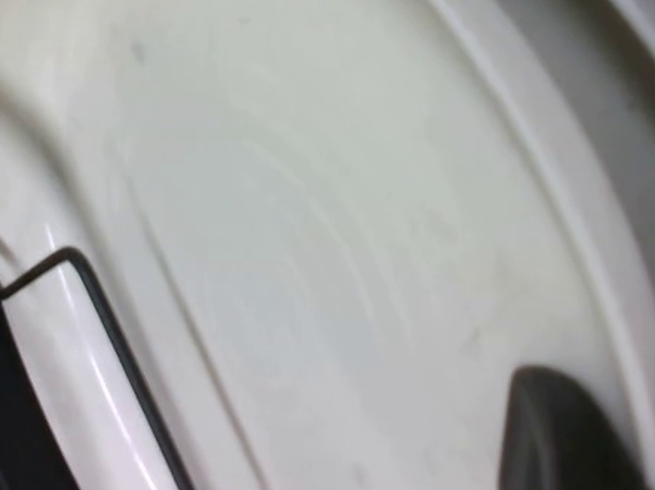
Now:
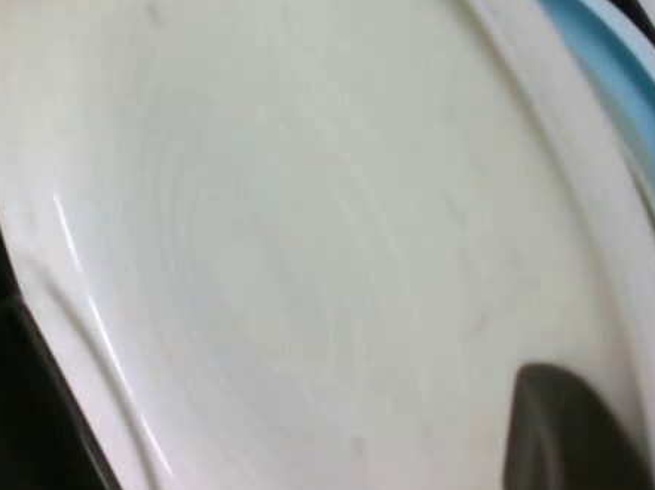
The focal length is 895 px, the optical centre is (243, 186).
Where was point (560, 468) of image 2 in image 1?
on the gripper
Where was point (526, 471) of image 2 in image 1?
on the gripper
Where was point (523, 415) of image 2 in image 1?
on the gripper
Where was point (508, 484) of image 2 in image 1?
on the gripper
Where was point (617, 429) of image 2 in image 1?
on the gripper
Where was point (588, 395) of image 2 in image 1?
on the gripper
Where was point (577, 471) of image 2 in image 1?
on the gripper
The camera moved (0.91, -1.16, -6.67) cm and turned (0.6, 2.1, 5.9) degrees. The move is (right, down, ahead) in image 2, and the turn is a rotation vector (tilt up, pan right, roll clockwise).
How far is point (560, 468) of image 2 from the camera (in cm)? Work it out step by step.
Same point in image 1: it moves with the camera, so can't triangulate
Depth ≈ 8.8 cm
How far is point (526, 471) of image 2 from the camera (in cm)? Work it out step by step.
Same point in image 1: it moves with the camera, so can't triangulate
Depth ≈ 10.5 cm
